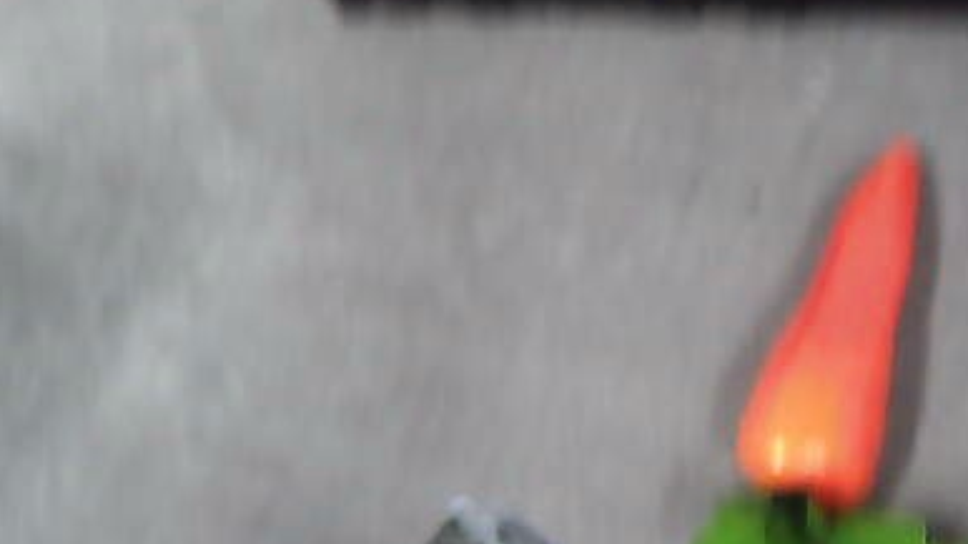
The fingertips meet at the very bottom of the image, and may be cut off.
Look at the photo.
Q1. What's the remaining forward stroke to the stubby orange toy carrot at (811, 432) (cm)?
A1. 18.5 cm

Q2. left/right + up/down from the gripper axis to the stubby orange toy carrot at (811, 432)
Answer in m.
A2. Right 0.097 m; down 0.079 m

